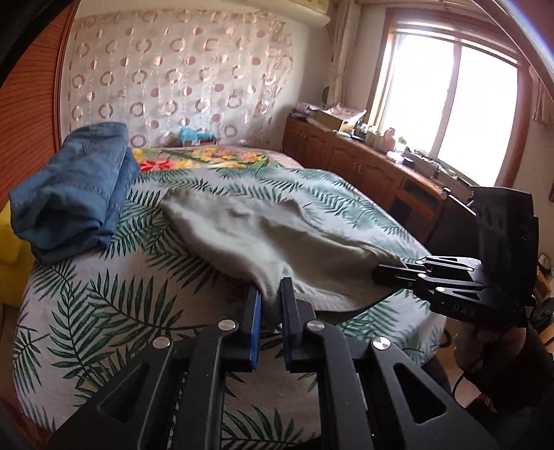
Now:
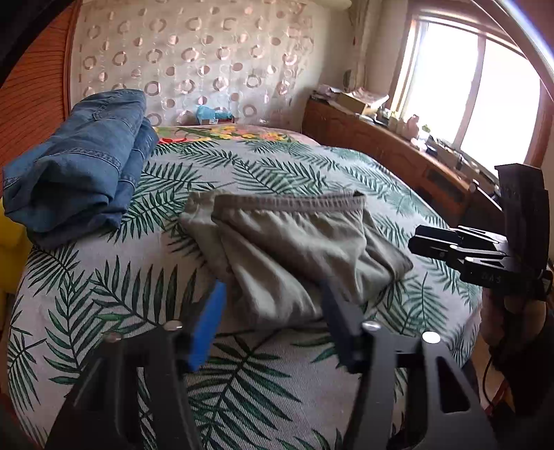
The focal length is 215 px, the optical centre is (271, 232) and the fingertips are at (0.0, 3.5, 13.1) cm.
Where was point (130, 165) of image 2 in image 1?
[116, 195]
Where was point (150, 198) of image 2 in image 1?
[132, 222]
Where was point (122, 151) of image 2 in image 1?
[109, 183]
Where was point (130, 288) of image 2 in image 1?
[117, 294]
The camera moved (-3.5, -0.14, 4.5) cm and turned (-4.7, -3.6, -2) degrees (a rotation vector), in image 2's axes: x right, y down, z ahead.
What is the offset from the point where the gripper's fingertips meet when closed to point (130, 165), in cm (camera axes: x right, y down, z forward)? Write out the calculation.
In image 1: (116, 195)
Lens distortion: too large to triangulate
Depth by eye ≈ 20.4 cm
Right of the camera ≈ -16.7 cm
Down from the camera ≈ -7.9 cm
Offset = (right, down, depth) − fingertips = (-16.7, -7.9, 20.4) − (0.0, 3.5, 13.1) = (-16.7, -11.4, 7.3) cm
Would the fingertips close on that exact spot? no
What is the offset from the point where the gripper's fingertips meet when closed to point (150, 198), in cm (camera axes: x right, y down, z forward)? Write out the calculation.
In image 1: (132, 222)
Lens distortion: too large to triangulate
Depth by eye ≈ 22.0 cm
Right of the camera ≈ -14.2 cm
Down from the camera ≈ -4.1 cm
Offset = (right, down, depth) − fingertips = (-14.2, -4.1, 22.0) − (0.0, 3.5, 13.1) = (-14.2, -7.6, 8.9) cm
Would the fingertips close on that exact spot? no
